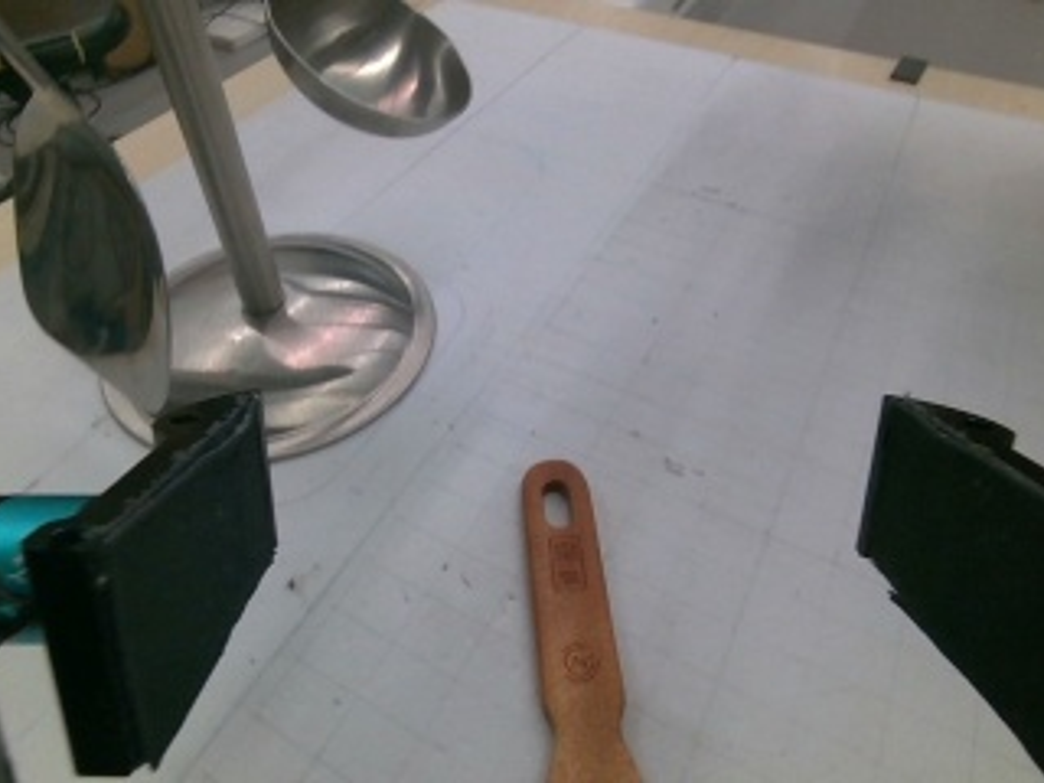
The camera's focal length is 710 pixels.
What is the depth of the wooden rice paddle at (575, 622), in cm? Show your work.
True size ≈ 2.3 cm
Endpoints: (538, 626), (609, 619)
Size in the image = √((609 - 538)² + (626 - 619)²) = 71 px
Depth = focal length × true size / size in the image = 710 × 2.3 / 71 = 23.0 cm
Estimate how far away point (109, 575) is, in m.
0.063
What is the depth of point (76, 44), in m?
1.069
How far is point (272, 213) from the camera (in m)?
0.389
